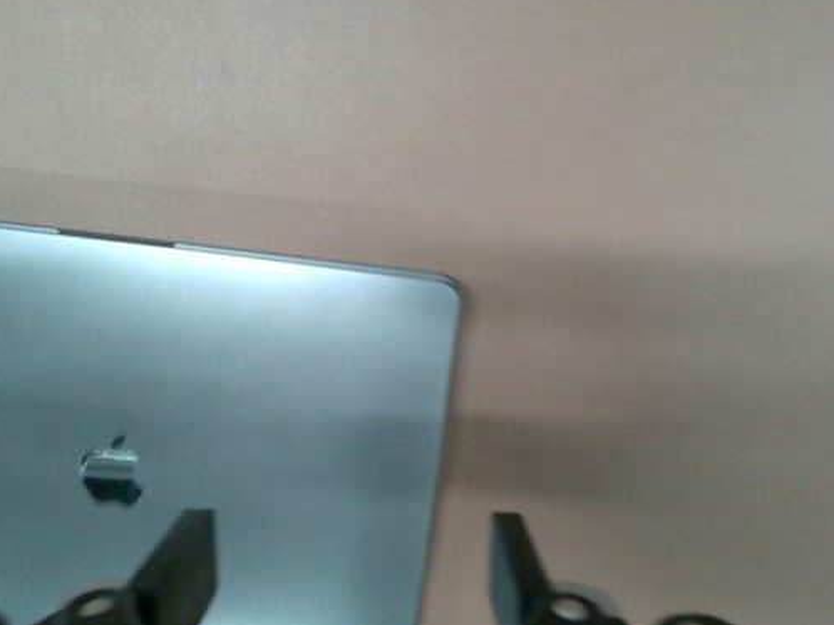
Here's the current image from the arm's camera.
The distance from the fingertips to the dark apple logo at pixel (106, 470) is 19.0 centimeters.
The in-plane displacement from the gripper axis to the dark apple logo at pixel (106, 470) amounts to 12.6 centimeters left and 3.4 centimeters down.
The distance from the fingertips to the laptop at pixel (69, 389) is 19.4 centimeters.
